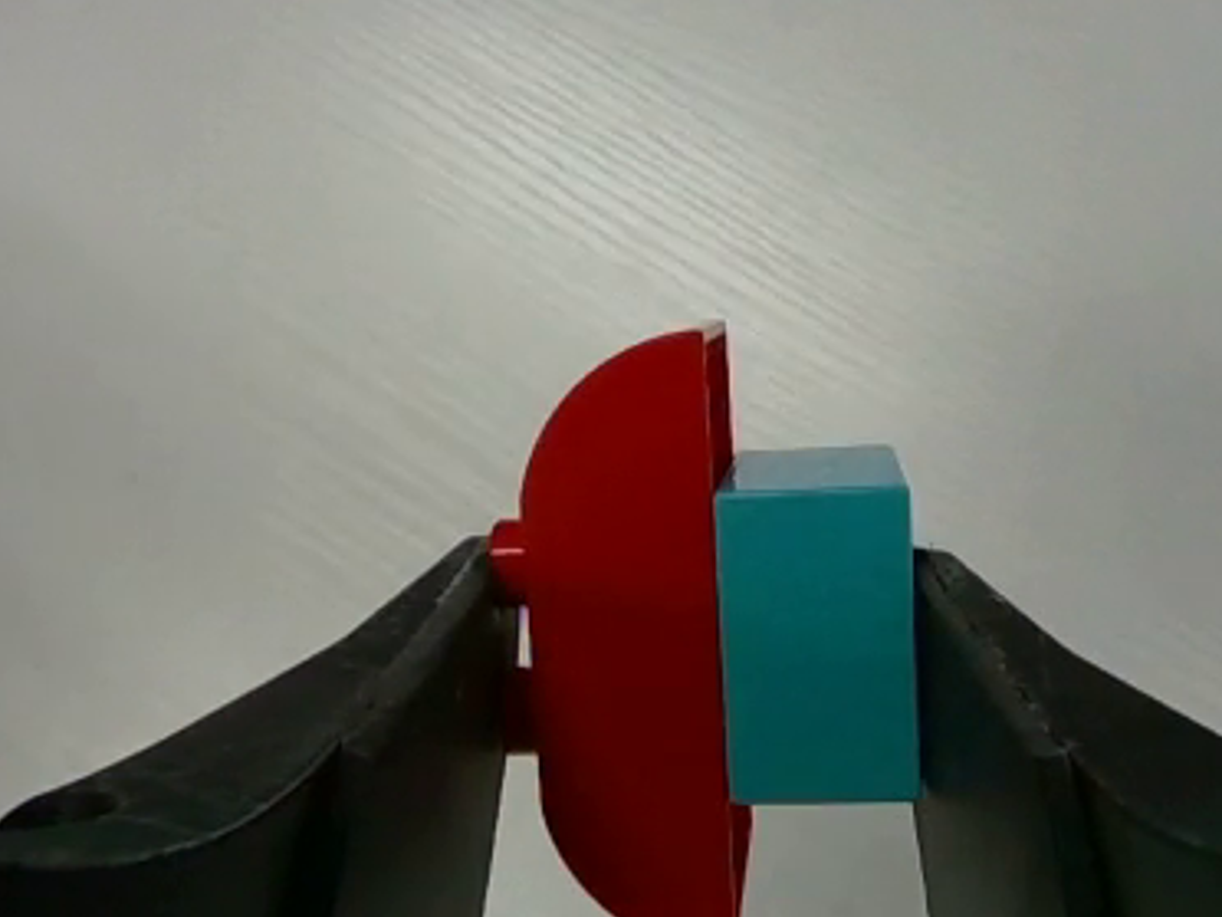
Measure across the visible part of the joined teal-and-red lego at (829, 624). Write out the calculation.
Actual span ≈ 1.8 cm
Edges: (725, 628), (912, 622)
Span in the image = √((912 − 725)² + (628 − 622)²) = 187 px
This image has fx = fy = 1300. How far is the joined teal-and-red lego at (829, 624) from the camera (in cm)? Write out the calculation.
Depth = focal length × actual span ÷ span in the image = 1300 × 1.8 ÷ 187 = 12.5 cm
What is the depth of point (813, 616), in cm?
12.5
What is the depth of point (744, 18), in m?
0.276
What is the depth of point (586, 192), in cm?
27.4
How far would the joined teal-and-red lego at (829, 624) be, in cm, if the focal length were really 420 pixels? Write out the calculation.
Depth = focal length × actual span ÷ span in the image = 420 × 1.8 ÷ 187 = 4.0 cm
